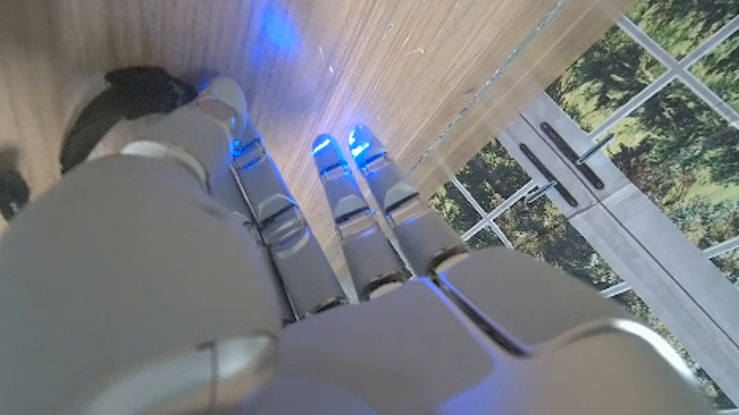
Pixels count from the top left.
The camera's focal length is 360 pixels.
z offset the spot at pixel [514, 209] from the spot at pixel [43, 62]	61 centimetres.
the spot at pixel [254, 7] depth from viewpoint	10 centimetres.
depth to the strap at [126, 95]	10 centimetres.
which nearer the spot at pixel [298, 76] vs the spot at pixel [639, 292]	The spot at pixel [298, 76].
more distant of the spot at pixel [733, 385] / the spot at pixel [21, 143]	The spot at pixel [733, 385].
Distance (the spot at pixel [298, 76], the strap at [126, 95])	6 centimetres.
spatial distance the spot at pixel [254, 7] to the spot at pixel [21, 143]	7 centimetres.
